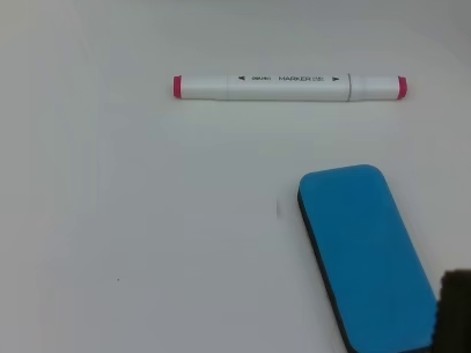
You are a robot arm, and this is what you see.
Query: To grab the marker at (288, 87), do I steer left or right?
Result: right
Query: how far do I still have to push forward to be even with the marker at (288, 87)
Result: roughly 32.1 cm
